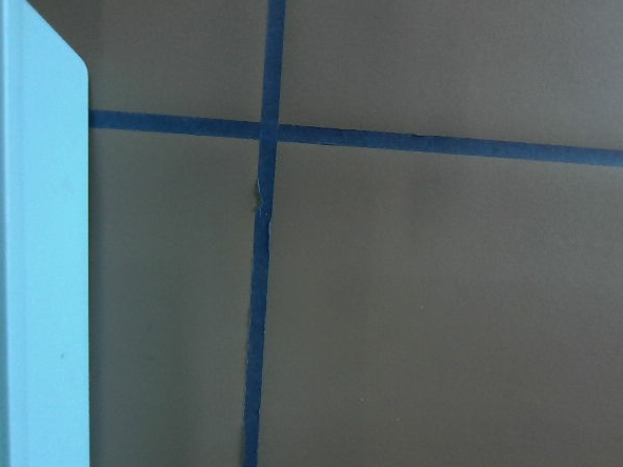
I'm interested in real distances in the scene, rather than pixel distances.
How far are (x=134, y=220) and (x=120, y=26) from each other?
0.109m

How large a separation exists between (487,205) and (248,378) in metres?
0.180

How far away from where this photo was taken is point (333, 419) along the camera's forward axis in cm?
30.2

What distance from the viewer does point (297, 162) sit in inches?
11.29

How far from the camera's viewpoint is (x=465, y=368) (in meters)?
0.304

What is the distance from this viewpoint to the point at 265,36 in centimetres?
27.9

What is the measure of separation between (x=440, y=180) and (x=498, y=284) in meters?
0.075

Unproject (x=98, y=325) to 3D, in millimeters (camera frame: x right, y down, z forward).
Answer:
(-126, 54, 289)

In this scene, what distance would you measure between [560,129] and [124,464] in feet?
1.097

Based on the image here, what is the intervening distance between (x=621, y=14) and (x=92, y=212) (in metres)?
0.335

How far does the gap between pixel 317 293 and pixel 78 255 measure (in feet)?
0.439

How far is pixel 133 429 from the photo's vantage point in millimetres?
295

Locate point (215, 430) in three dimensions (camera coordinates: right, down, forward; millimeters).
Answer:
(-59, 121, 298)

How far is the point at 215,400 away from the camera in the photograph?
296mm

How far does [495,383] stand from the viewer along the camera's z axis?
0.306 meters

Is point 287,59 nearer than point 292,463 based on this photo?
Yes

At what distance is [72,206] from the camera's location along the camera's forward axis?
0.815 ft

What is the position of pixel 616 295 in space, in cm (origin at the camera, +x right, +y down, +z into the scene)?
(19.3, 3.9, 30.5)

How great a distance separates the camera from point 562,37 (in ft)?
0.947
